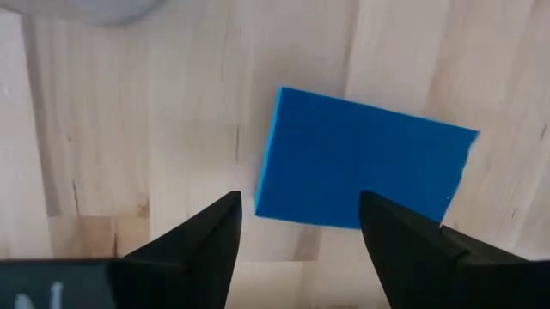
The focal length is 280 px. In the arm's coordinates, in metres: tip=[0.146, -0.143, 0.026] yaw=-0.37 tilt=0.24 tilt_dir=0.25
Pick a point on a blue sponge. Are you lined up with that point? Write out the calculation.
Blue sponge: pixel (348, 147)
Spot straight below the gripper: (287, 184)
Offset right in the picture ≈ 0.030 m
Offset up in the picture ≈ 0.018 m
Picture right, in the arm's axes = (cos(yaw), sin(yaw)) = (cos(-0.37), sin(-0.37)) = (0.932, -0.362)
Picture up, in the arm's axes = (-sin(yaw), cos(yaw)) = (0.362, 0.932)
Move = offset right × picture right + offset up × picture up = 0.030 × (0.932, -0.362) + 0.018 × (0.362, 0.932) = (0.034, 0.006) m
Target = tip + move = (0.146, -0.143) + (0.034, 0.006) = (0.180, -0.137) m
Length of the move = √(0.034² + 0.006²) = 0.035 m
Lined up (within 0.02 m)? 0.035 ≥ 0.02, so no
